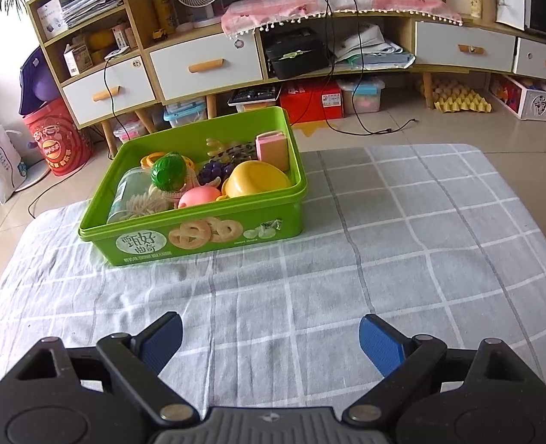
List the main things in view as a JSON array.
["green box", "clear container", "green round object", "yellow rounded object", "pink rounded object", "pink block", "dark purple cluster", "checked cloth", "drawers", "red bucket", "black cable", "gripper fingers"]
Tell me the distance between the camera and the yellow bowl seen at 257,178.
roughly 31.9 cm
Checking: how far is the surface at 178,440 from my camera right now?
roughly 4.5 cm
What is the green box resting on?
A grey checked cloth
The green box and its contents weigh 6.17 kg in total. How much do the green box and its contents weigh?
The green box and its contents weigh 6.17 kg.
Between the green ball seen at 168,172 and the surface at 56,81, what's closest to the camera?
the green ball seen at 168,172
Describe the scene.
A green box filled with colourful objects sits on a table covered with a grey checked cloth. Behind it is a wooden unit with white drawers and various items stored on and under it. Dark gripper fingers with blue pads show at the bottom edge.
